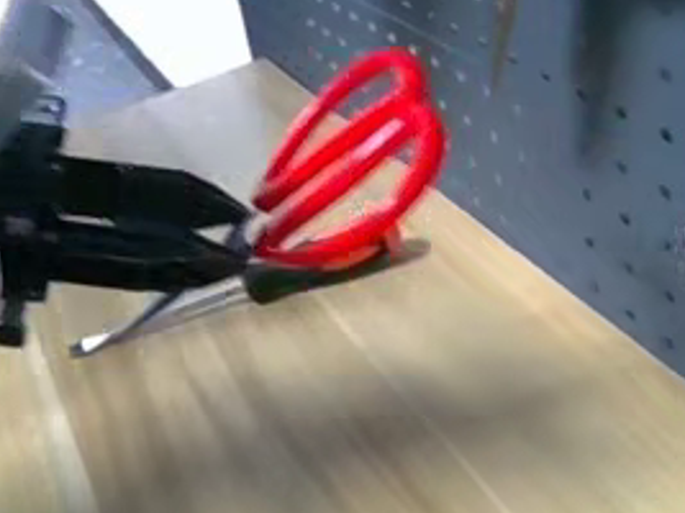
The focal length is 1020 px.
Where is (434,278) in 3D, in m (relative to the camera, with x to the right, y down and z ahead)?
(0.048, 0.011, 0.532)

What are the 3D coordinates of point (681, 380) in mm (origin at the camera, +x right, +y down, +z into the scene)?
(143, 52, 443)

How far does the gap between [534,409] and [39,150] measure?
0.236 metres

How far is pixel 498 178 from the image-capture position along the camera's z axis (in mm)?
511

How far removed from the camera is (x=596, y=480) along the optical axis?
1.329 feet

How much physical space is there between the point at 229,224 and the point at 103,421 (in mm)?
157

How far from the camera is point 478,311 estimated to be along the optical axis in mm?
504

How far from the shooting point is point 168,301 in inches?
21.67

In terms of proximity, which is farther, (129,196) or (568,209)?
(568,209)

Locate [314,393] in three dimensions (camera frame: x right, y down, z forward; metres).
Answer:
(-0.013, 0.064, 0.476)

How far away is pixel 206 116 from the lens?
2.473 ft

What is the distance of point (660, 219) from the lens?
396 mm

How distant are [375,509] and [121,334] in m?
0.192

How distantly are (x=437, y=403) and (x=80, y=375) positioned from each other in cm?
19.0

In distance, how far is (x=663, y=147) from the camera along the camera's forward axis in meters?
0.376

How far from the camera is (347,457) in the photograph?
438mm

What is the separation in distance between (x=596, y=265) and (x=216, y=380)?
18.7cm

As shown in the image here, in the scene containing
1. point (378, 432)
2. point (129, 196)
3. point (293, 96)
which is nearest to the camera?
point (129, 196)

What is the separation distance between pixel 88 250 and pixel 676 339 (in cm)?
23.8

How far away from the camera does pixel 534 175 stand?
47.4cm

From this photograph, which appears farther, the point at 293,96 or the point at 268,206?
the point at 293,96

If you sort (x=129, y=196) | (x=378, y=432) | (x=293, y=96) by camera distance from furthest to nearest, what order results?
(x=293, y=96)
(x=378, y=432)
(x=129, y=196)
